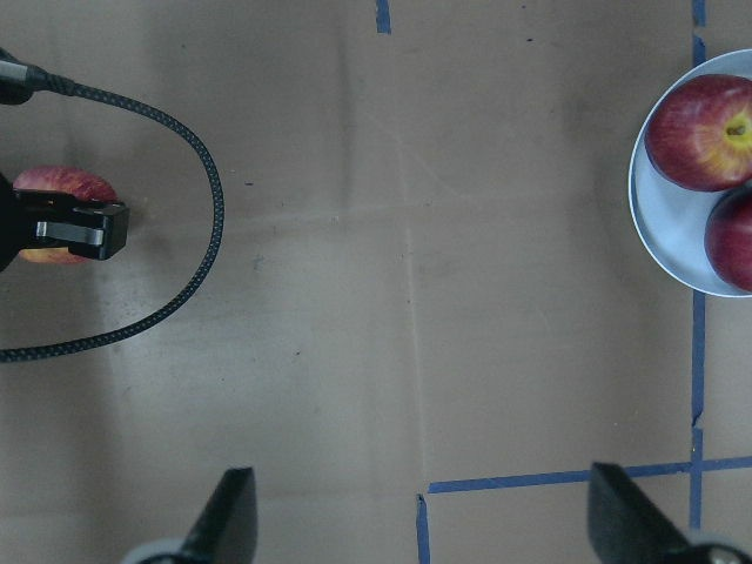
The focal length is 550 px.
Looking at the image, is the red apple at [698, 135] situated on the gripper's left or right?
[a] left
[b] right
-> [b] right
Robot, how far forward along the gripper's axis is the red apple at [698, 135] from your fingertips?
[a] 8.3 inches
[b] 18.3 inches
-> [a] 8.3 inches
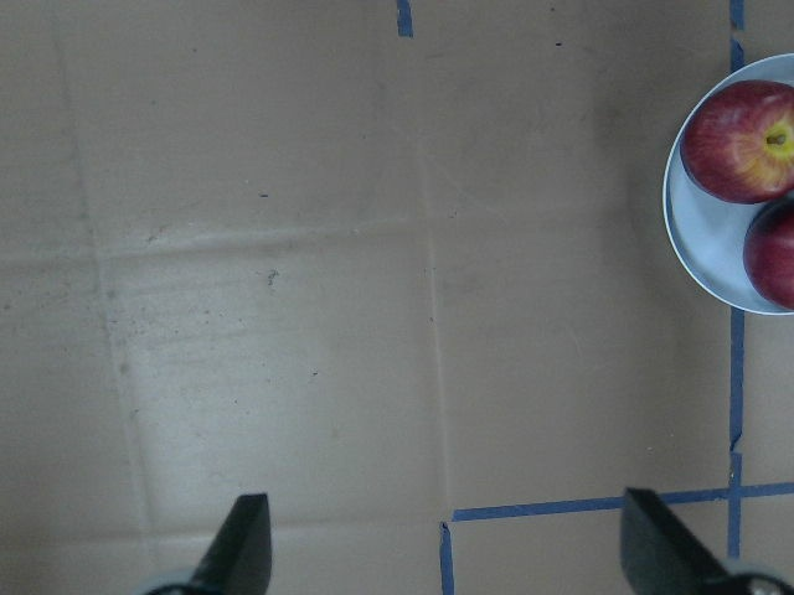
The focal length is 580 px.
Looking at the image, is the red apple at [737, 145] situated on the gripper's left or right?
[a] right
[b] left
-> [a] right
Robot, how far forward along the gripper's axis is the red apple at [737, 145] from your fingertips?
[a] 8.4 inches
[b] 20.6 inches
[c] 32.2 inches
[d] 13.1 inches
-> [a] 8.4 inches
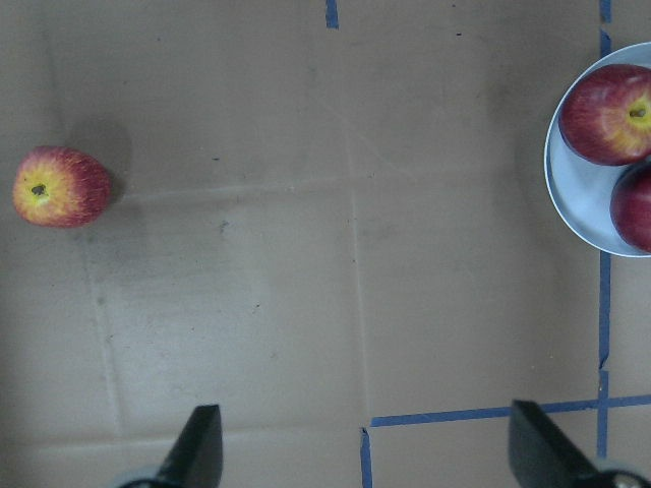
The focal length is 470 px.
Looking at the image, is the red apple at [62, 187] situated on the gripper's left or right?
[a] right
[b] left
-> [b] left
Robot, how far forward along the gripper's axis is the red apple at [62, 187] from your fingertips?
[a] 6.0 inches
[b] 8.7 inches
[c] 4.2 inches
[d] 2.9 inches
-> [b] 8.7 inches
